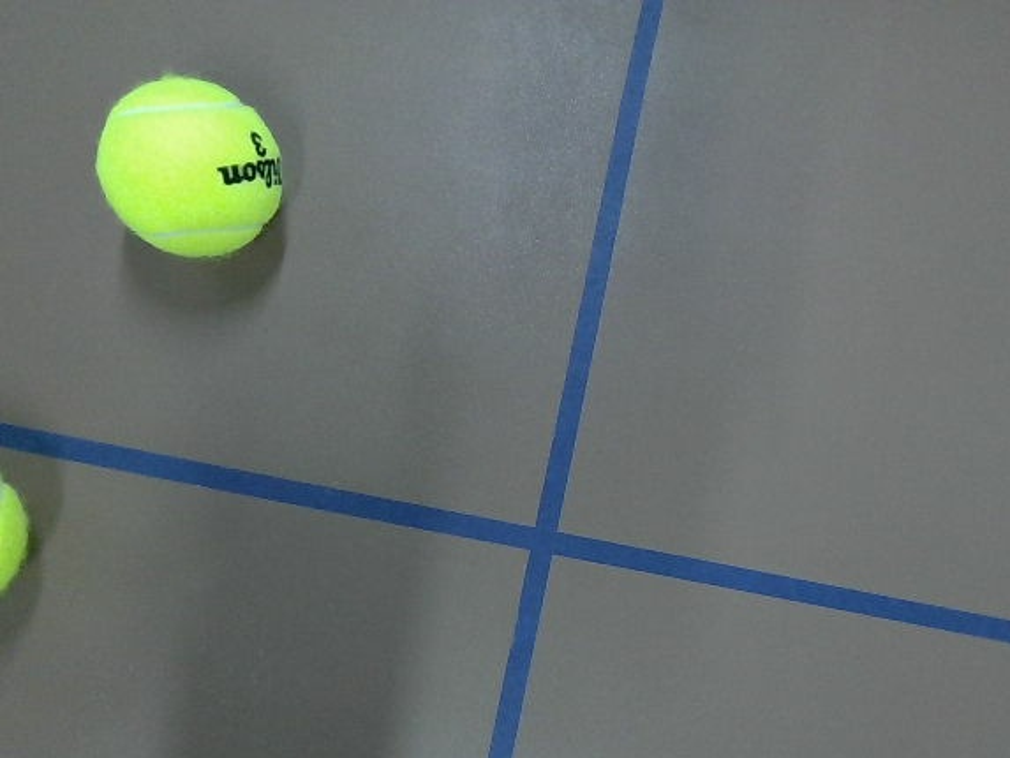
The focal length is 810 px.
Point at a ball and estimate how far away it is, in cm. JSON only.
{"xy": [189, 159], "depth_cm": 30.0}
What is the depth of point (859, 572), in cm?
36.9
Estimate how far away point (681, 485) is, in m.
0.37
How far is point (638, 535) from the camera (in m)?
0.36
